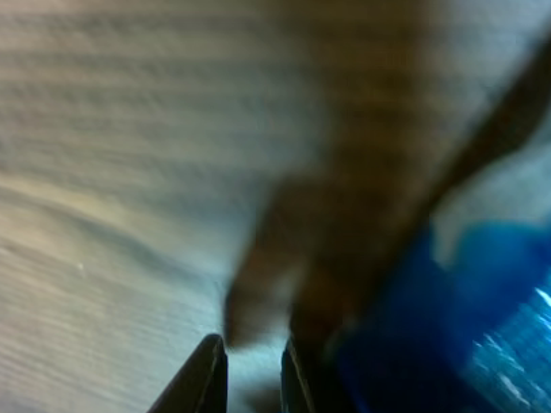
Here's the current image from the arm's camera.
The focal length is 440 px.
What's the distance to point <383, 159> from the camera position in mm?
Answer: 80 mm
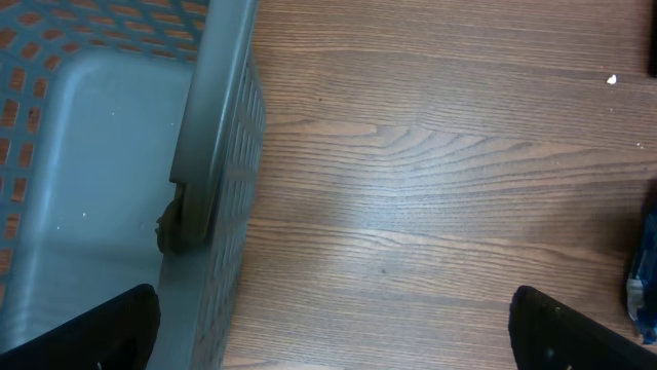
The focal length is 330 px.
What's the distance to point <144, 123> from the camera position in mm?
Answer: 387 mm
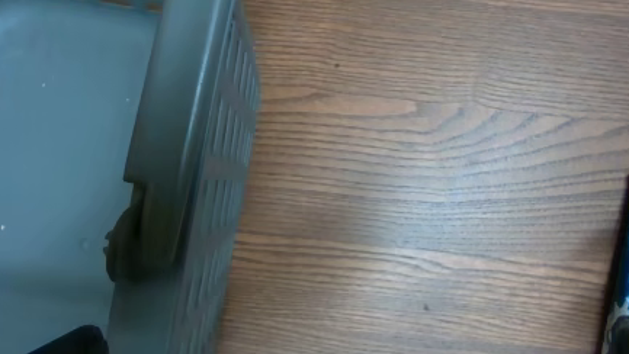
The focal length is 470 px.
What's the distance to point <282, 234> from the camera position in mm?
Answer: 395 mm
